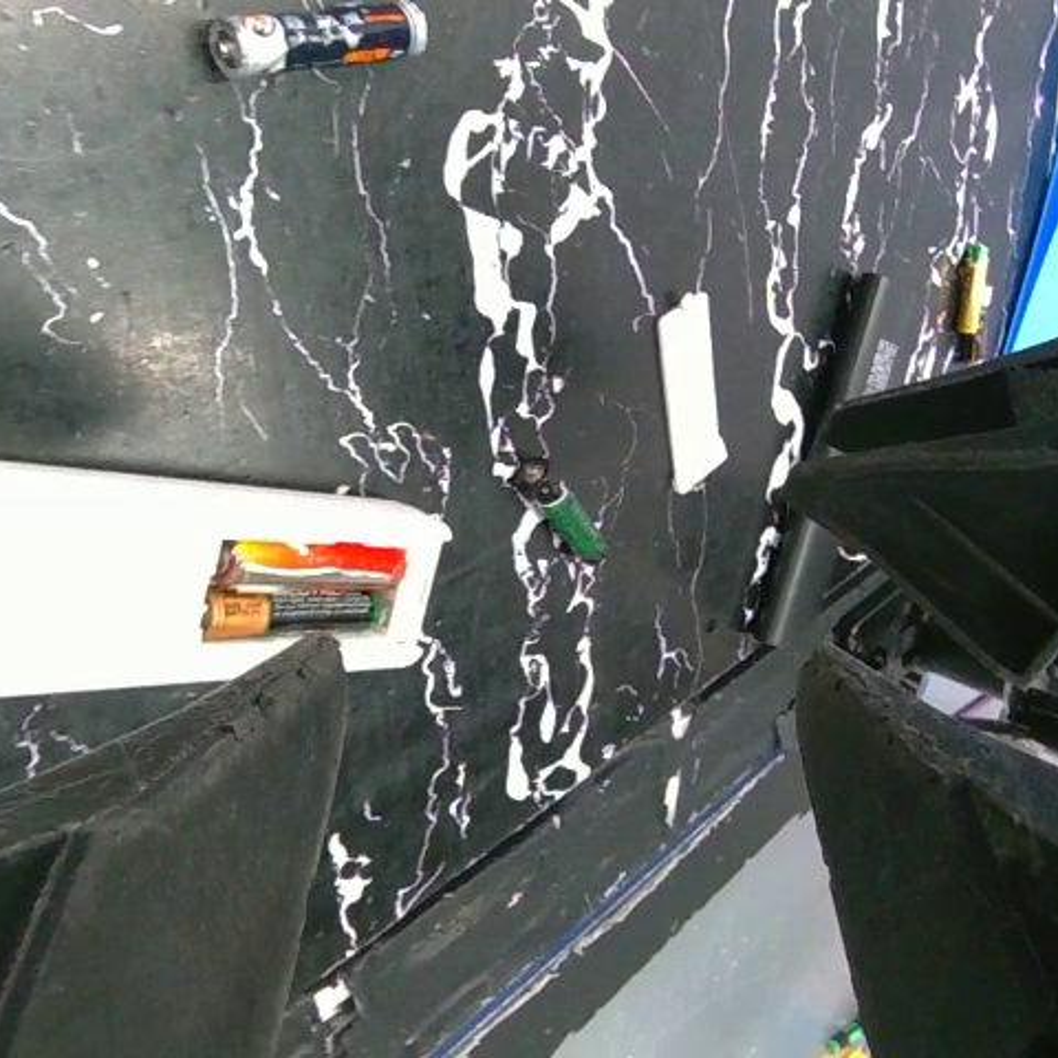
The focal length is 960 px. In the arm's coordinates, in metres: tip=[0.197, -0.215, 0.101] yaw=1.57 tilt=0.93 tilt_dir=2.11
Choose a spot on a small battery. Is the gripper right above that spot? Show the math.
Small battery: at (245, 616)
Where the gripper would land: (304, 525)
Offset right in the image ≈ -0.016 m
Offset up in the image ≈ -0.014 m
Image right, in the arm's axes = (cos(yaw), sin(yaw)) = (cos(1.57), sin(1.57)) = (0.001, 1.000)
Image up, in the arm's axes = (-sin(yaw), cos(yaw)) = (-1.000, 0.001)
Move = offset right × image right + offset up × image up = -0.016 × (0.001, 1.000) + (-0.014) × (-1.000, 0.001) = (0.014, -0.016) m
Target = tip + move = (0.197, -0.215) + (0.014, -0.016) = (0.211, -0.231) m
Length of the move = √(0.014² + (-0.016)²) = 0.021 m
Lined up (within 0.02 m)? 0.021 ≥ 0.02, so no
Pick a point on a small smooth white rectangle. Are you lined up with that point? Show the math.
Small smooth white rectangle: at (686, 353)
Where the gripper would land: (304, 525)
Offset right in the image ≈ 0.153 m
Offset up in the image ≈ 0.001 m
Image right, in the arm's axes = (cos(yaw), sin(yaw)) = (cos(1.57), sin(1.57)) = (0.001, 1.000)
Image up, in the arm's axes = (-sin(yaw), cos(yaw)) = (-1.000, 0.001)
Move = offset right × image right + offset up × image up = 0.153 × (0.001, 1.000) + 0.001 × (-1.000, 0.001) = (-0.001, 0.153) m
Target = tip + move = (0.197, -0.215) + (-0.001, 0.153) = (0.196, -0.062) m
Length of the move = √((-0.001)² + 0.153²) = 0.153 m
Lined up (within 0.02 m)? 0.153 ≥ 0.02, so no
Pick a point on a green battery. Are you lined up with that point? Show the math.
Green battery: at (532, 479)
Where the gripper would land: (304, 525)
Offset right in the image ≈ 0.078 m
Offset up in the image ≈ -0.018 m (as if seen from straight overhead; perspective puts the point's pixel above the landing spot)
Image right, in the arm's axes = (cos(yaw), sin(yaw)) = (cos(1.57), sin(1.57)) = (0.001, 1.000)
Image up, in the arm's axes = (-sin(yaw), cos(yaw)) = (-1.000, 0.001)
Move = offset right × image right + offset up × image up = 0.078 × (0.001, 1.000) + (-0.018) × (-1.000, 0.001) = (0.018, 0.078) m
Target = tip + move = (0.197, -0.215) + (0.018, 0.078) = (0.215, -0.137) m
Length of the move = √(0.018² + 0.078²) = 0.080 m
Lined up (within 0.02 m)? 0.080 ≥ 0.02, so no
